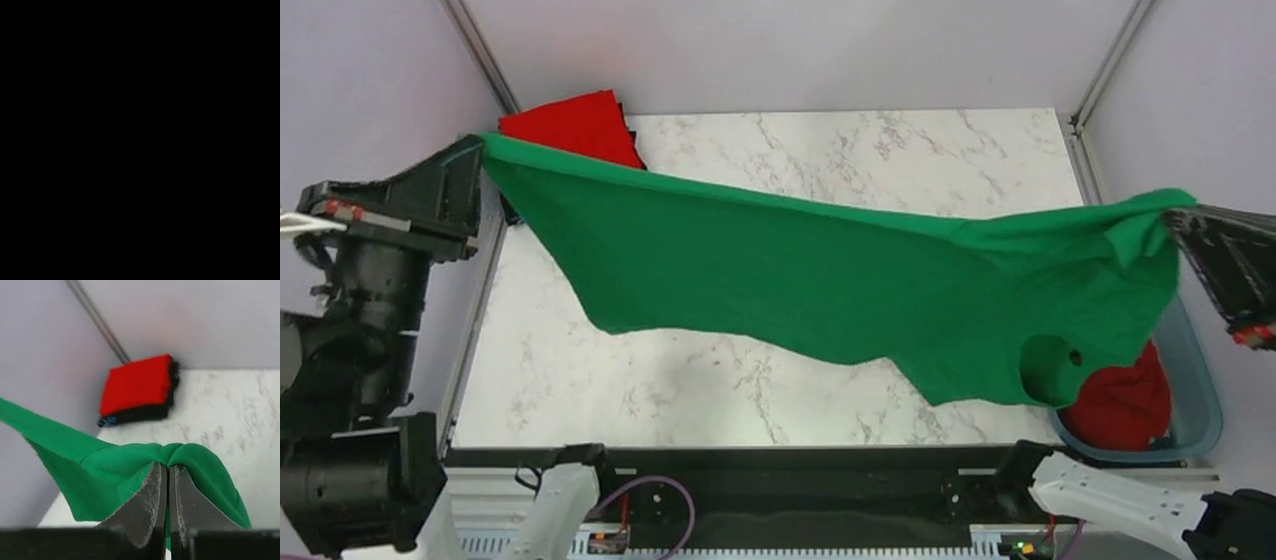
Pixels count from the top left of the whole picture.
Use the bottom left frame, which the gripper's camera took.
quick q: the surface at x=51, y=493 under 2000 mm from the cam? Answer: Yes
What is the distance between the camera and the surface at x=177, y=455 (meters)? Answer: 0.139 m
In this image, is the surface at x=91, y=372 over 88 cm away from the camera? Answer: Yes
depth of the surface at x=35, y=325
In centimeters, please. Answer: 98.9 cm
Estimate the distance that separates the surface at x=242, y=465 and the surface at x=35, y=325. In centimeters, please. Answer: 70.2 cm
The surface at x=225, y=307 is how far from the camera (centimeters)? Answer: 84.7 cm
